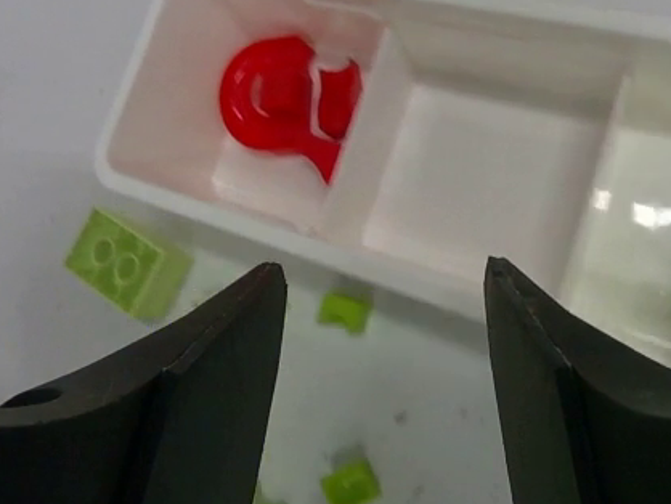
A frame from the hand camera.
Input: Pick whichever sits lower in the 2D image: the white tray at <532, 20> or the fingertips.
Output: The fingertips.
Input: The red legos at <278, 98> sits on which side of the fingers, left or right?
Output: Left.
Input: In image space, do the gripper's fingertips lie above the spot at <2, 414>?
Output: Yes.
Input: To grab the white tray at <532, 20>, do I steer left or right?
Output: Right.
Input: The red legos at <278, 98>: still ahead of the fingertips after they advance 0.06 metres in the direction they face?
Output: Yes.
